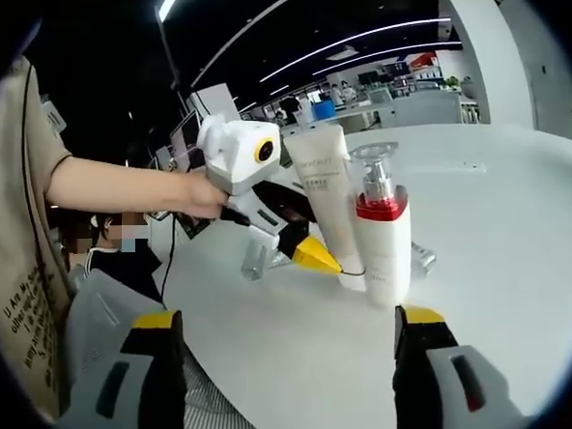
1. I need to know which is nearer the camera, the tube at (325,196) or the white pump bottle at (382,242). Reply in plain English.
Should be the white pump bottle.
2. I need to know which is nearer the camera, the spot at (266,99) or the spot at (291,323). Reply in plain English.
Should be the spot at (291,323).
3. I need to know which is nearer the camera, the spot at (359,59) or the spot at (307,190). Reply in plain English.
Should be the spot at (307,190).
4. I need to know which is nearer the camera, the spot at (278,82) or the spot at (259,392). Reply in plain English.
Should be the spot at (259,392).
